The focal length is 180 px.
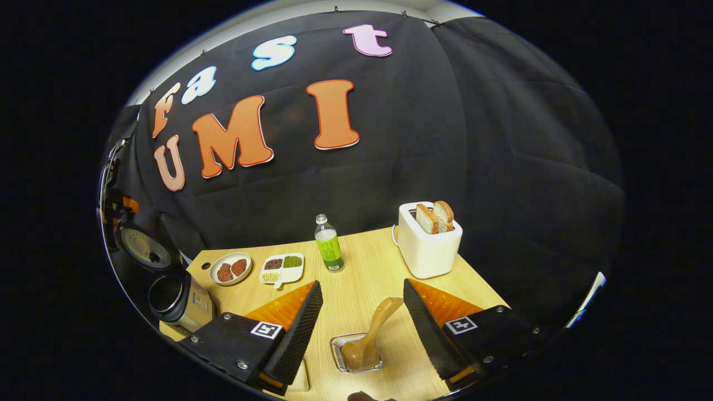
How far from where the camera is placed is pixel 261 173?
1.951 feet

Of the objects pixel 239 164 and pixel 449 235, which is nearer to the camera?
pixel 449 235

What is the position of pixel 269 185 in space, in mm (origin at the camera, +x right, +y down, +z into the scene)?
(-333, -83, 620)

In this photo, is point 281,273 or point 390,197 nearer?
point 281,273

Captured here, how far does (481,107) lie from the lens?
0.51 m

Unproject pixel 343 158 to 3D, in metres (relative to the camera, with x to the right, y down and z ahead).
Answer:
(-0.049, -0.189, 0.627)

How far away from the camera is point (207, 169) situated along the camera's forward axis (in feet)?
1.73

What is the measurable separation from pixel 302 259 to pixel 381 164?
1.589ft

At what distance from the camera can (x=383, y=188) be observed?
0.70 m

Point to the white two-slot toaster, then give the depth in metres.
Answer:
(428, 245), 0.368 metres

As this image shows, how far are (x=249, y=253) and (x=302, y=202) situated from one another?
0.36m

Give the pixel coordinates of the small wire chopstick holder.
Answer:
[337, 352]

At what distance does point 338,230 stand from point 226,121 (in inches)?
27.30

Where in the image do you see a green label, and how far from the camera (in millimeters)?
(329,245), 472 millimeters

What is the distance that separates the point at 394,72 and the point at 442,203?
1.993 feet

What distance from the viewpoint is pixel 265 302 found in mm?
396

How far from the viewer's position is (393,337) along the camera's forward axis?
0.27 meters

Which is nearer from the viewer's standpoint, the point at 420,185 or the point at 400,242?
the point at 400,242

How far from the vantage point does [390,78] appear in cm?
52.6

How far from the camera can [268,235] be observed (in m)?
0.70
